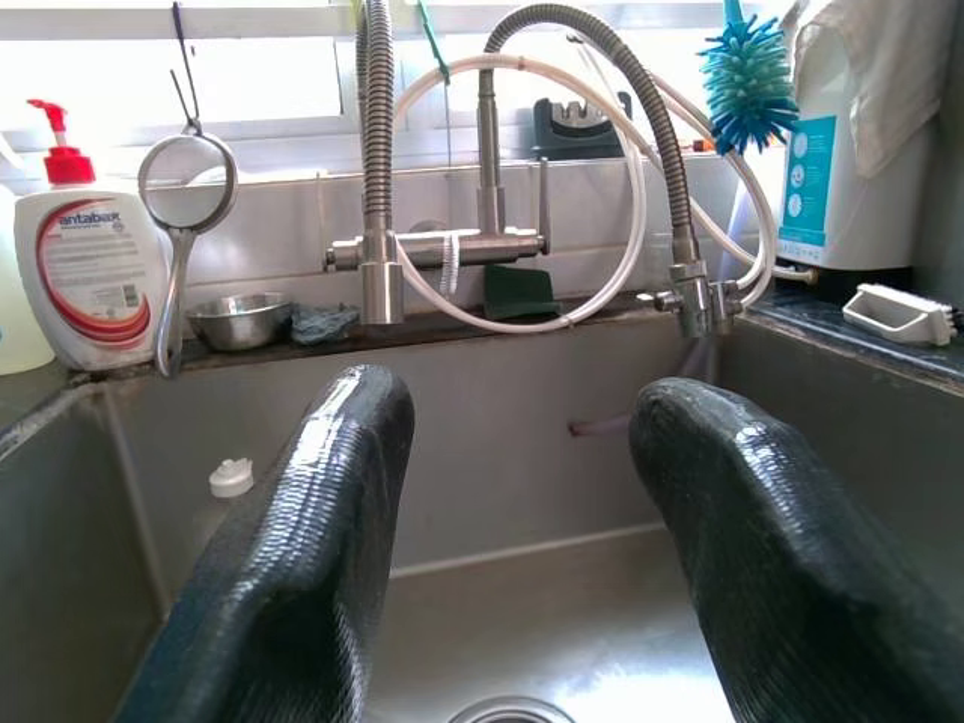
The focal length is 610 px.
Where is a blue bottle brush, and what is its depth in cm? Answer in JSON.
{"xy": [749, 77], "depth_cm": 41.1}
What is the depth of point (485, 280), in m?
0.544
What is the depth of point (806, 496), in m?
0.063
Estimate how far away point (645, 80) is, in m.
0.403
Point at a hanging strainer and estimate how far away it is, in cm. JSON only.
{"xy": [190, 190], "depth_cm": 47.8}
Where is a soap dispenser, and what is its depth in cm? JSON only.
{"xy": [83, 265], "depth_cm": 43.6}
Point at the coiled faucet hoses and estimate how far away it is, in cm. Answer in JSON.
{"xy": [487, 127], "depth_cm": 48.3}
